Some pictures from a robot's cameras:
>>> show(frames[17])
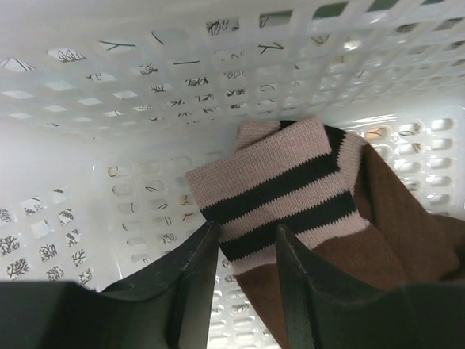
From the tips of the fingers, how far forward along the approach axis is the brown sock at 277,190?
About 0.4 inches, forward only.
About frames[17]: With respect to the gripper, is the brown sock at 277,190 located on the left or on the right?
I'd say right.
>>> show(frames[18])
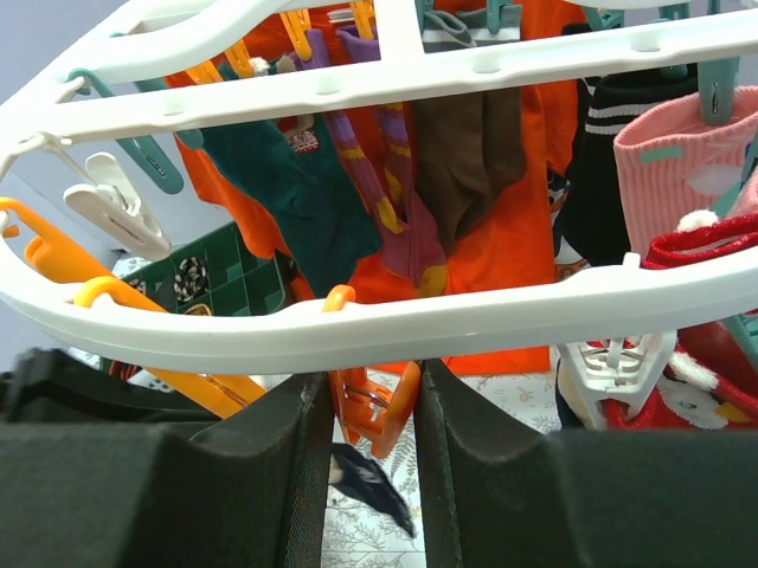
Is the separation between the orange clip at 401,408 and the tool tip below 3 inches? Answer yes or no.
Yes.
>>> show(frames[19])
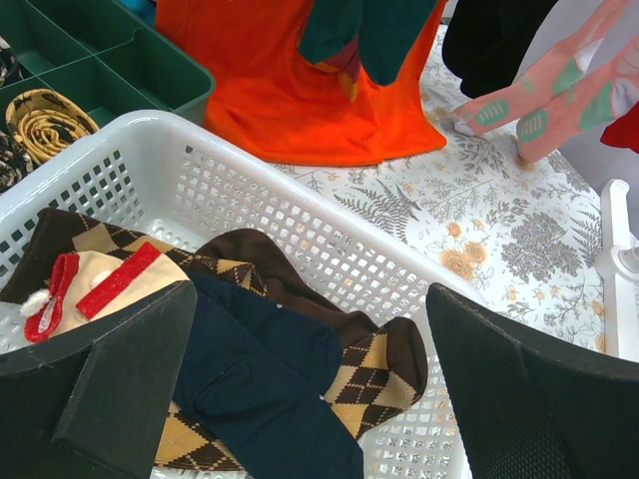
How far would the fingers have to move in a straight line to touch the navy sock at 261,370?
Looks like 7.1 inches.
